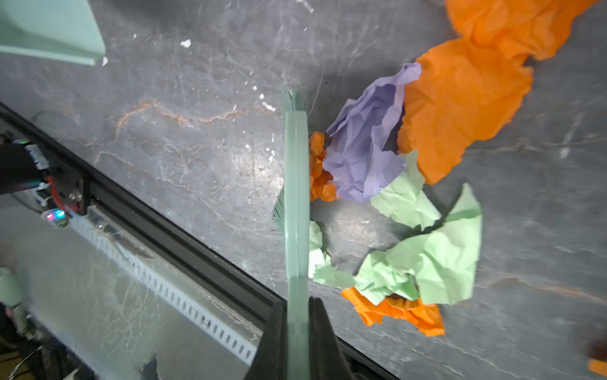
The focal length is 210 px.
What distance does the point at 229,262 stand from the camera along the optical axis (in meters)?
0.257

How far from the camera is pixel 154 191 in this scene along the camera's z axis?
26.6 cm

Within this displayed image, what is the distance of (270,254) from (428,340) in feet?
0.556

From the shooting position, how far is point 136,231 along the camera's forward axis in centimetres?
29.8

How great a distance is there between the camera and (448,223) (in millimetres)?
156

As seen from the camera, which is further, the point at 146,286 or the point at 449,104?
the point at 146,286

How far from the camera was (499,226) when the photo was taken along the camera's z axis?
0.512 feet

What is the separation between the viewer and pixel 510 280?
16.3 cm

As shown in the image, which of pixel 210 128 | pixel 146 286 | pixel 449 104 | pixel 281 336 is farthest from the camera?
pixel 146 286

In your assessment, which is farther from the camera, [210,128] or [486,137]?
[210,128]

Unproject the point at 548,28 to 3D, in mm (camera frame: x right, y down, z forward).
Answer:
(139, -83, 117)

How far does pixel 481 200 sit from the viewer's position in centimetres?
15.5

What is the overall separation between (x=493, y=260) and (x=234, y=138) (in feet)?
0.784

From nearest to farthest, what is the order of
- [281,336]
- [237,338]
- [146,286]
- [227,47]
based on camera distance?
[281,336], [227,47], [237,338], [146,286]

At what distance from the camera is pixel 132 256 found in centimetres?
31.0

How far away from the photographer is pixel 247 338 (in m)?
0.275

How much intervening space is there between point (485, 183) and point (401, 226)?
64mm

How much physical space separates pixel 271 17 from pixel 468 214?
20.6cm

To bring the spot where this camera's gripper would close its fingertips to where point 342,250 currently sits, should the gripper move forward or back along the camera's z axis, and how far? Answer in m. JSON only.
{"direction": "forward", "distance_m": 0.109}

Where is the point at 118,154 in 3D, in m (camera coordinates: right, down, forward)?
(-0.225, -0.042, 0.269)

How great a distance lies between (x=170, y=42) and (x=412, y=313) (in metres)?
0.326

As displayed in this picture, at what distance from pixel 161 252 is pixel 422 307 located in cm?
31.3

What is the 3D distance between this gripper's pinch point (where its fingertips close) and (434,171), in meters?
0.117

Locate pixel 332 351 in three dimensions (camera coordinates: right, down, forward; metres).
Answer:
(0.011, 0.046, 0.064)

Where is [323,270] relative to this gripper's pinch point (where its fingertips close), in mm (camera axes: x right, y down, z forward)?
(28, 26, 119)

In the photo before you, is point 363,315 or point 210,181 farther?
point 210,181

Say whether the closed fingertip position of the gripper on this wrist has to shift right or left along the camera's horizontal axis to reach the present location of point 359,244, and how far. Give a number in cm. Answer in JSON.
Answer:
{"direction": "right", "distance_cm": 6.0}
